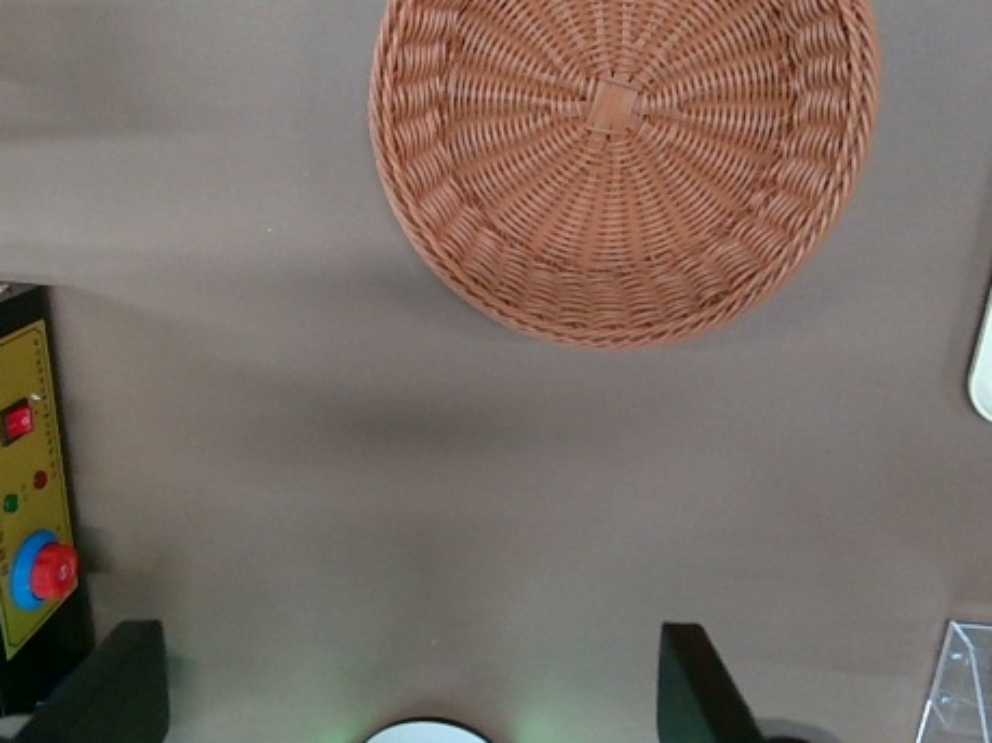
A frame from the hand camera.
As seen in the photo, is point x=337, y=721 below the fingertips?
Yes.

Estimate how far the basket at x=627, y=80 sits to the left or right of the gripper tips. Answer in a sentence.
Seen from the wrist camera, the basket at x=627, y=80 is offset from the fingertips by 10.5 cm to the right.

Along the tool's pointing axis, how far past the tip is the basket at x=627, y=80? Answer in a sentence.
Projected onto the approach axis, the distance from the fingertips to the basket at x=627, y=80 comes to 38.9 cm.

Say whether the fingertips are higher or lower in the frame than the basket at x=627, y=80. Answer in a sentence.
In the frame, the fingertips appear lower than the basket at x=627, y=80.

